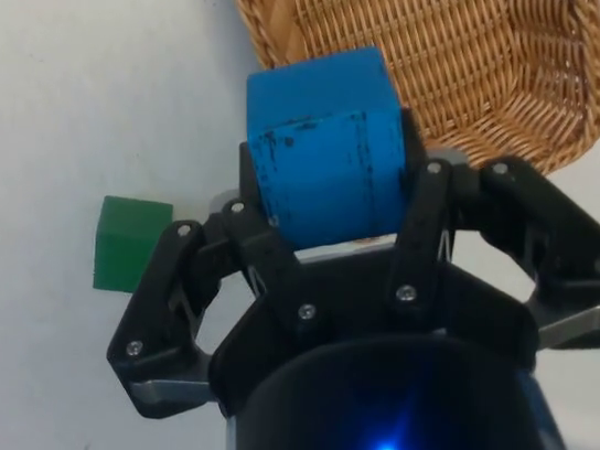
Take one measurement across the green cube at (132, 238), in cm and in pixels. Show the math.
True span ≈ 6.7 cm
Edge pixels: (124, 291), (138, 199)
Apparent span = √((138 − 124)² + (291 − 199)²) = 93 px
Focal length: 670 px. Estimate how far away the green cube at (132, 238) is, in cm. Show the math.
Depth = focal length × true span ÷ apparent span = 670 × 6.7 ÷ 93 = 48.3 cm
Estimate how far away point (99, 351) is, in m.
0.568
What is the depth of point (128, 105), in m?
0.451
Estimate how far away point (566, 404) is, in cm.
63.2
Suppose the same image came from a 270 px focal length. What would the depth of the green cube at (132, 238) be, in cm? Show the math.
Depth = focal length × true span ÷ apparent span = 270 × 6.7 ÷ 93 = 19.5 cm
